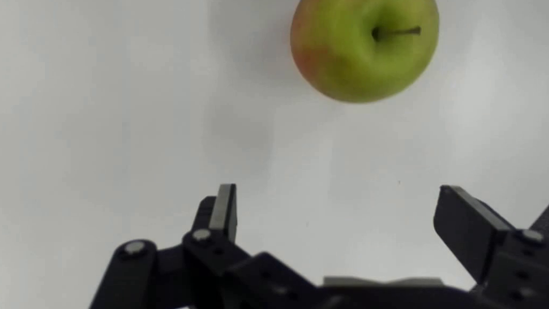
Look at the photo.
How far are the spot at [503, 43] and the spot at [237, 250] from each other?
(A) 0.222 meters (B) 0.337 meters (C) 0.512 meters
A
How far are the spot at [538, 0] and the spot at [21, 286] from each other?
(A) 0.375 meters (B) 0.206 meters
A
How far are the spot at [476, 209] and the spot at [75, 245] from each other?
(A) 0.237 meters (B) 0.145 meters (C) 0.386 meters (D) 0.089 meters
A
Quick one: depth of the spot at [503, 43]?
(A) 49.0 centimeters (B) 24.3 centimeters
B
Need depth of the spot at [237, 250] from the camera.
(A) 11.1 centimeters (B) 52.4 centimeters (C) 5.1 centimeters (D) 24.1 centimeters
A
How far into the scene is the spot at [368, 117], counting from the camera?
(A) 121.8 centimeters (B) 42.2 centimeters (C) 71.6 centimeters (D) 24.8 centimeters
D
